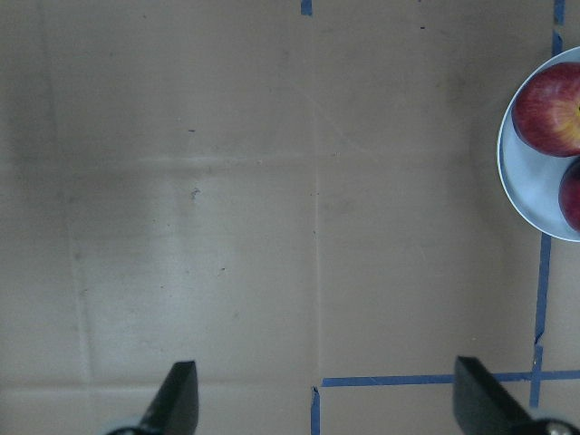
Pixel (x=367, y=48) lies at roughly 391 millimetres from the camera.
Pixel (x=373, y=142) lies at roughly 405 millimetres from the camera.
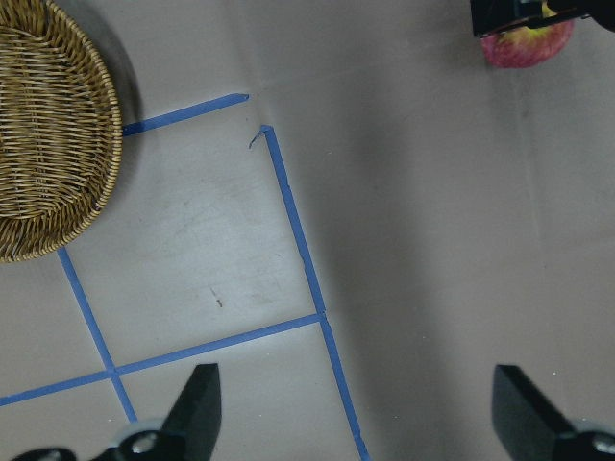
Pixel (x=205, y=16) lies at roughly 402 millimetres from the camera.
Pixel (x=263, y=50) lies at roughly 410 millimetres from the camera.
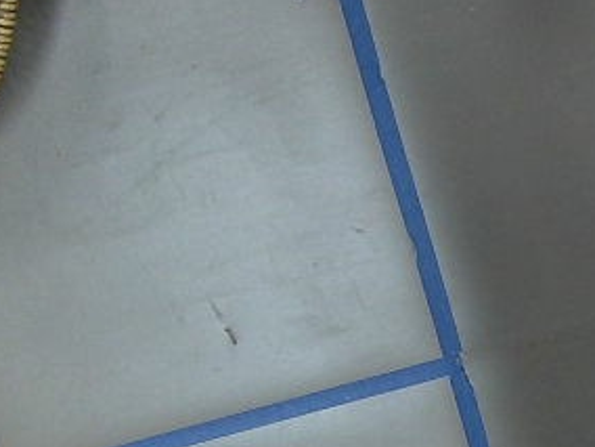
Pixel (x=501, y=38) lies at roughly 426 millimetres from the camera.
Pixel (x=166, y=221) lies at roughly 469 millimetres from the camera.
